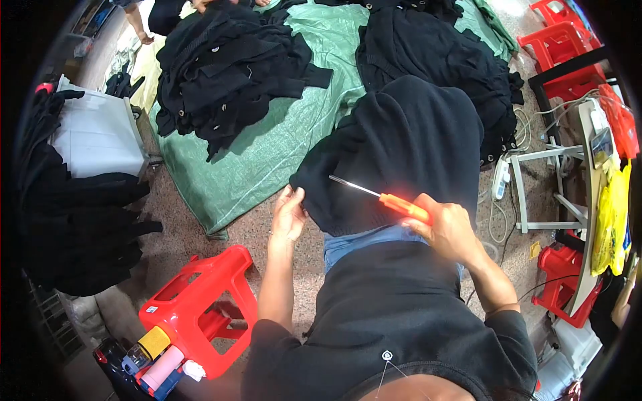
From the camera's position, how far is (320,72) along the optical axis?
676 millimetres

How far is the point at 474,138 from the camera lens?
0.324 metres

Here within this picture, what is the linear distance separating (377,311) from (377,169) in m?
0.241

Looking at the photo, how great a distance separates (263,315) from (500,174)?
37.51 inches

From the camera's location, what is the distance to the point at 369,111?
37.4 cm

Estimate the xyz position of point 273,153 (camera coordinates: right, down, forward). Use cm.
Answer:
(-22.1, -19.7, 76.4)

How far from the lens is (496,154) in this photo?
0.608 m

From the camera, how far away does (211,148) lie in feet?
2.404

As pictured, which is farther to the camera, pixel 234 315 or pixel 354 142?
pixel 234 315

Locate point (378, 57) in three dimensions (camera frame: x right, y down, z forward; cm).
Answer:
(17.0, -52.4, 57.9)

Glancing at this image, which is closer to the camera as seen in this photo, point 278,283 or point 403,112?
point 403,112

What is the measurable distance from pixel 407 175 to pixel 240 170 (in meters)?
0.675

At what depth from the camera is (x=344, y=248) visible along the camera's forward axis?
1.359 feet

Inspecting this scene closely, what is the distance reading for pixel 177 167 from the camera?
79.8 cm

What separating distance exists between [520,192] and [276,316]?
3.273ft

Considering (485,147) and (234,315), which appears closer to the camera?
(485,147)

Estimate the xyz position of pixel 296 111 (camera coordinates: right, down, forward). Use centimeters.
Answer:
(-12.8, -35.5, 72.2)

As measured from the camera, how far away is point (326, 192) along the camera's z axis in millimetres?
447

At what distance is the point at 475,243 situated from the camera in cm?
24.7

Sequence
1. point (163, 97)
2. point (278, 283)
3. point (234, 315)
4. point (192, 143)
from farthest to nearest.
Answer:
point (234, 315)
point (192, 143)
point (163, 97)
point (278, 283)

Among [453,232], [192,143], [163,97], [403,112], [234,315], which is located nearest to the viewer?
[453,232]

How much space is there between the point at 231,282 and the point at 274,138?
0.582 metres

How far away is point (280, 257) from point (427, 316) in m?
0.302
